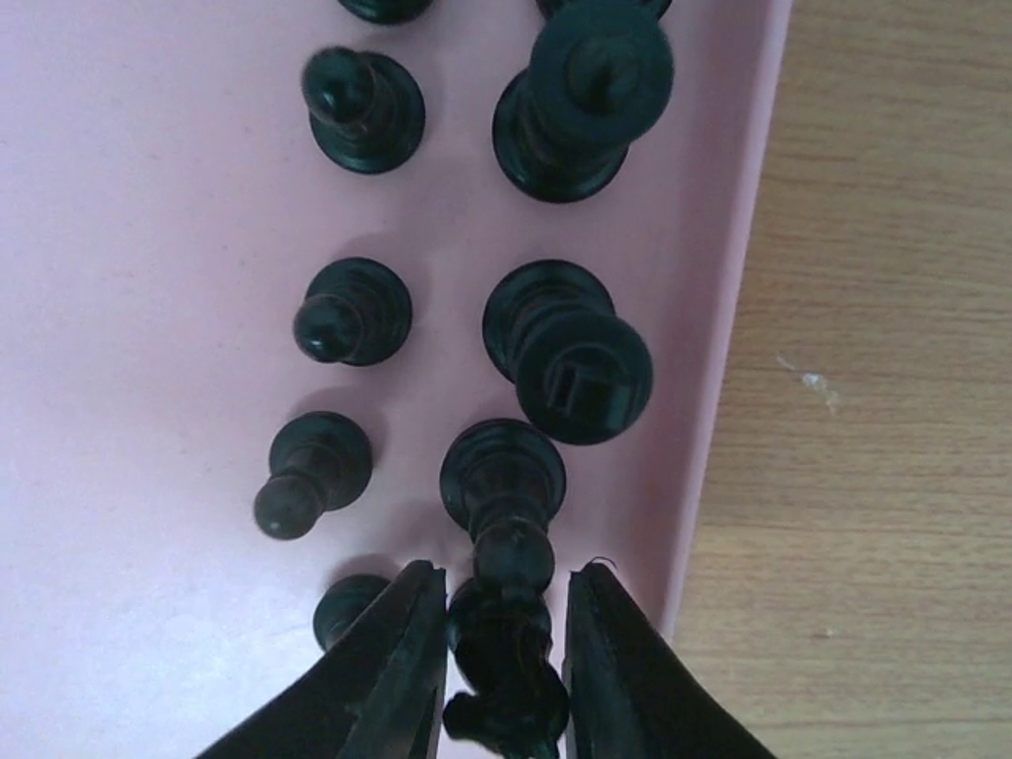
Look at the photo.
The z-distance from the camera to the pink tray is 3.5 inches.
